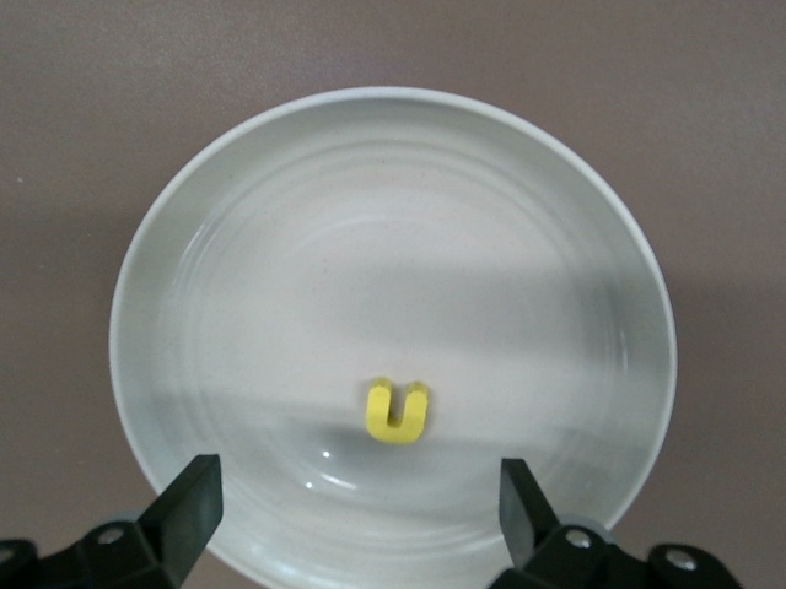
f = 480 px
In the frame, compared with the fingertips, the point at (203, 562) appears lower.
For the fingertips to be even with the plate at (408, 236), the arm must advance 19 mm.
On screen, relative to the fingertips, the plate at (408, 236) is higher.
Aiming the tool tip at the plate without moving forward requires 15 mm right and 80 mm up.
